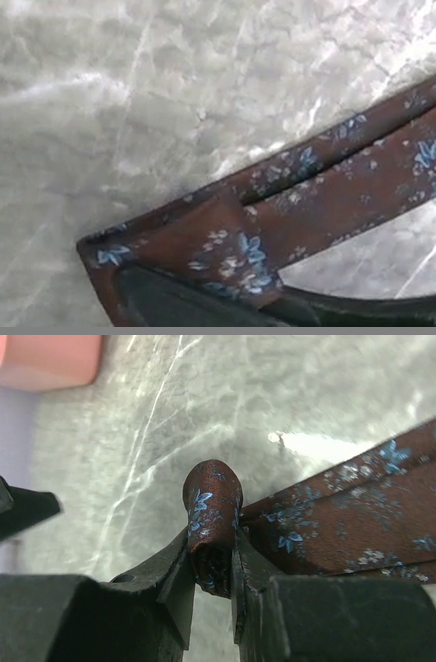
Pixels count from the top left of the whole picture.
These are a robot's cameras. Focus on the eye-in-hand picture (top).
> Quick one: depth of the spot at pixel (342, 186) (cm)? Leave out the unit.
29.2
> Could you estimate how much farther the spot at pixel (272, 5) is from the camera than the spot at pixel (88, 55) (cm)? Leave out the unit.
4.0
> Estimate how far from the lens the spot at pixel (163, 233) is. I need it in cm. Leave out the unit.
21.3
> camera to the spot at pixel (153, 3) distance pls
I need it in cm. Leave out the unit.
23.0
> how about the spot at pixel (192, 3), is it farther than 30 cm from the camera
no
